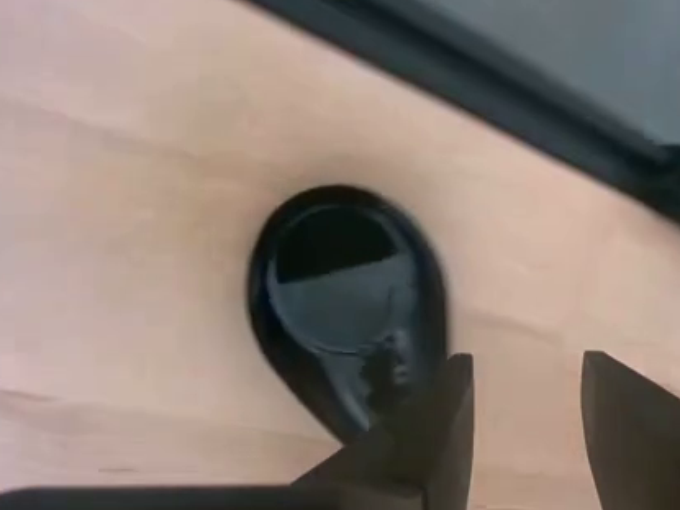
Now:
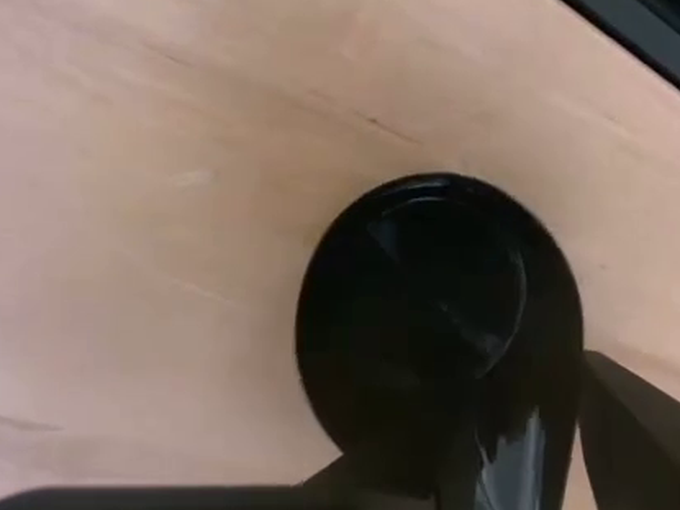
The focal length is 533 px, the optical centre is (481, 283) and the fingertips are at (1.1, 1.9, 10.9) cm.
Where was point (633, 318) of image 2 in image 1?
[482, 289]
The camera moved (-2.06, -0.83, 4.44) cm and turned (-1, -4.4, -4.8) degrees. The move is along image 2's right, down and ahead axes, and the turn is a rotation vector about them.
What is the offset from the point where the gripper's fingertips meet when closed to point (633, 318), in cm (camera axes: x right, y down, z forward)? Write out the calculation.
Match in image 1: (482, 289)
Lens distortion: small
With the camera's turn undone = (482, 289) rotated by (1, 4.4, 4.8) degrees = (523, 281)
Parallax in x = 523 - 633 = -110 px
Pixels from centre = 523 - 481 = 42 px
Depth = (focal length × move right - pixels from centre × move ahead) / parallax = (533 × (-2.06) - 42 × 4.44) / (-110) = (-1097.98 - 186.48) / (-110) = -1284.46 / (-110) = 11.7 cm
Right of the camera = (x - centre x) × depth / focal length = (633 - 481) × 11.7 / 533 = 3.3 cm
Down from the camera = (y - centre y) × depth / focal length = (318 - 283) × 11.7 / 533 = 0.8 cm
Offset = (right, down, depth) - fingertips = (3.3, 0.8, 11.7) - (1.1, 1.9, 10.9) = (2.2, -1.1, 0.8) cm
Between the fingers? maybe
